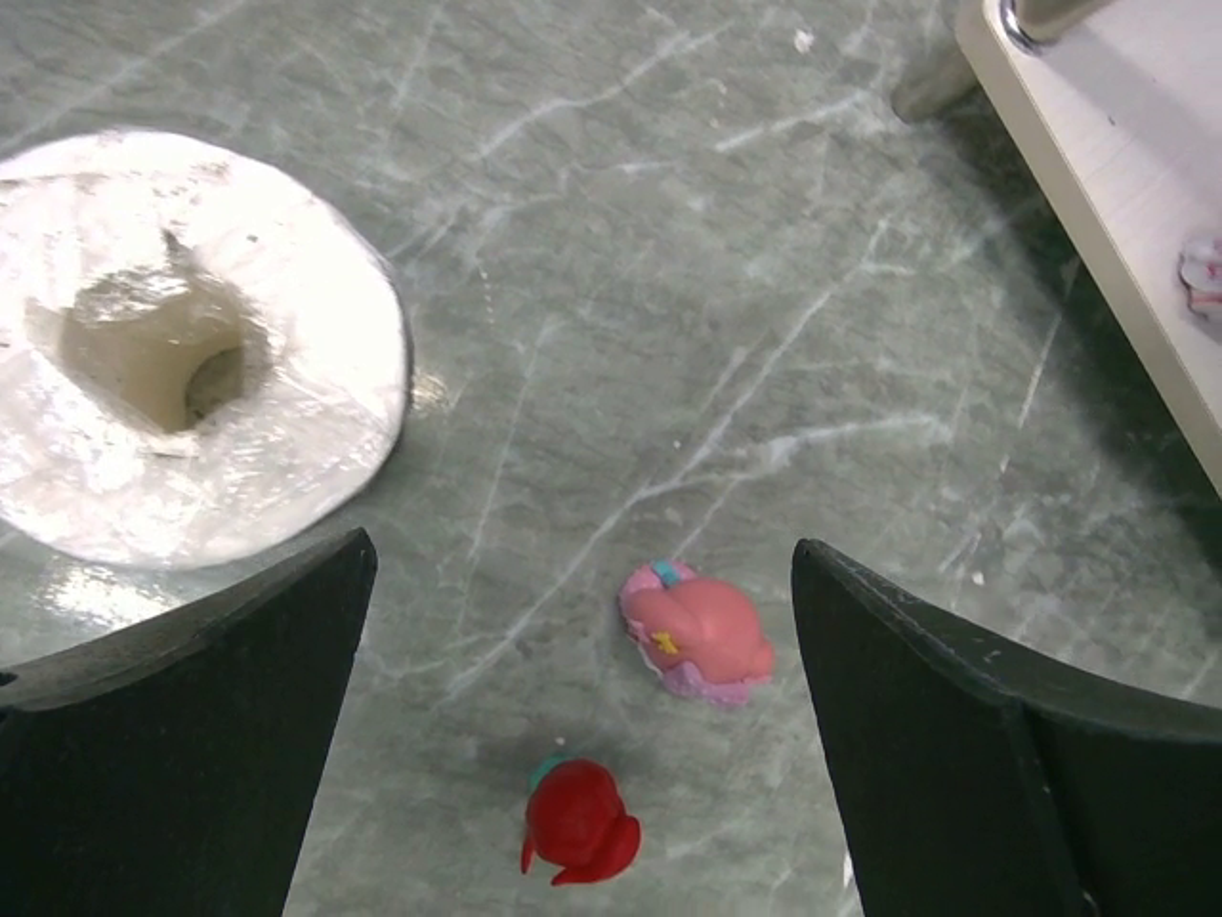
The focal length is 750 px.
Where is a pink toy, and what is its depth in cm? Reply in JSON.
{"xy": [694, 625], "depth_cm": 25.0}
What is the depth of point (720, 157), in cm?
31.6
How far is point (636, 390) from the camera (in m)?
0.303
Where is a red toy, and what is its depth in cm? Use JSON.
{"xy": [583, 830], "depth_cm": 24.4}
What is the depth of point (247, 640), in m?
0.100
